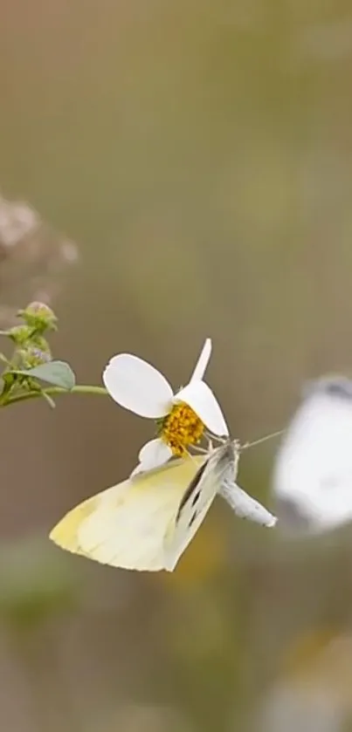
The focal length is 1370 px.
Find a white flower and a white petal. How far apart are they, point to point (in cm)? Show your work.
White flower: at (166, 405), depth ≈ 20.1 cm
White petal: at (137, 386), depth ≈ 19.8 cm
Difference in the image plane ≈ 0.5 cm
Depth difference = 20.1 - 19.8 = 0.3 cm
Distance = sqrt(difference in the image plane^2 + depth difference^2) = sqrt(0.5^2 + 0.3^2) = 0.6 cm
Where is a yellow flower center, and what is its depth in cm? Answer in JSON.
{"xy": [181, 428], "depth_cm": 20.1}
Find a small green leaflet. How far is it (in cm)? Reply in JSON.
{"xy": [52, 373], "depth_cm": 19.2}
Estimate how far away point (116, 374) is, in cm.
19.8
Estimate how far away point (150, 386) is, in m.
0.20
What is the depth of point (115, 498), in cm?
20.7
